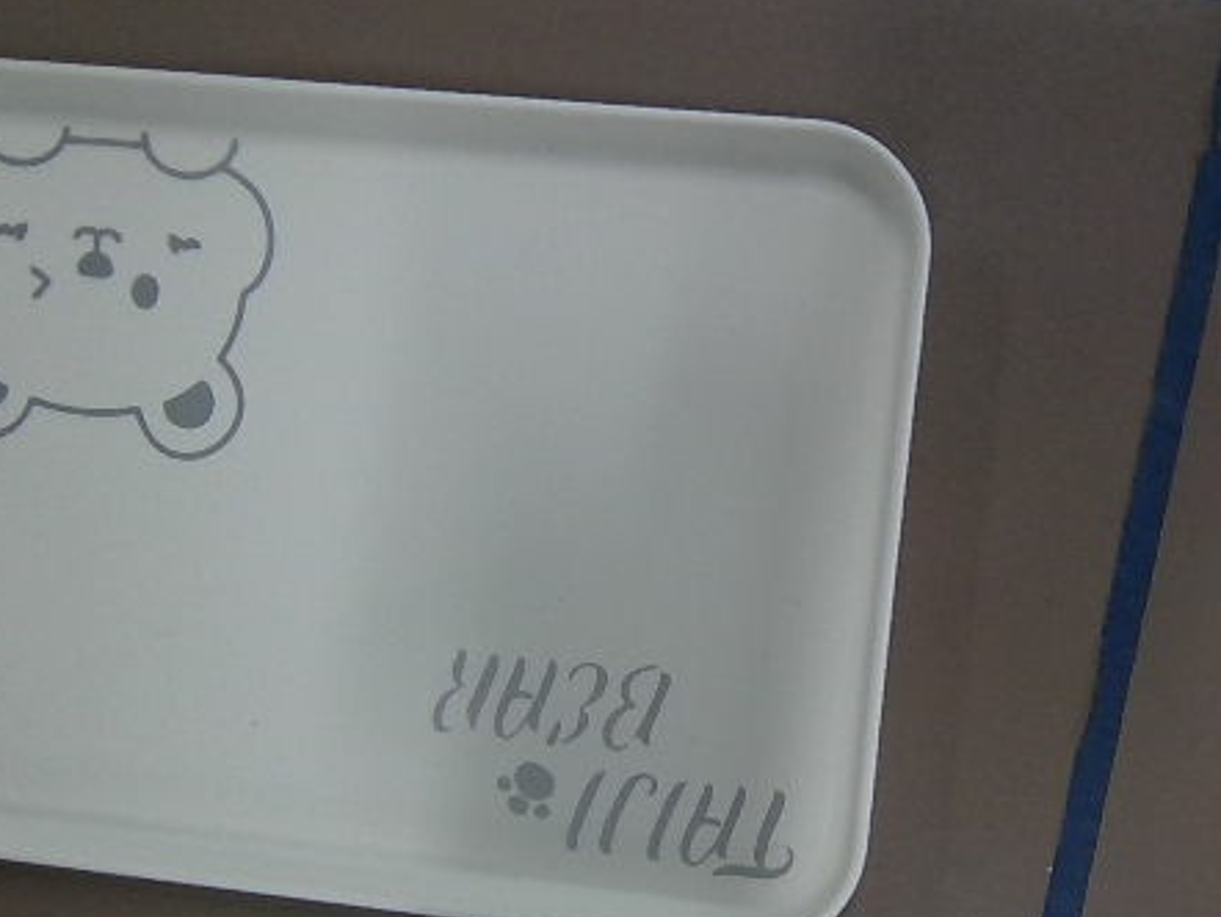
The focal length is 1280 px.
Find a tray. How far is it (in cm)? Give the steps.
Position in the image: (401, 468)
Edges: (356, 901), (417, 92)
Span in the image = sqrt((417 - 356)**2 + (901 - 92)**2) = 811 px
Physical span ~ 22.4 cm
Depth = focal length * physical span / span in the image = 1280 * 22.4 / 811 = 35.4 cm
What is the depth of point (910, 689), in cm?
34.8
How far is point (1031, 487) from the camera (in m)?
0.34
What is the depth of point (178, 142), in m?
0.36
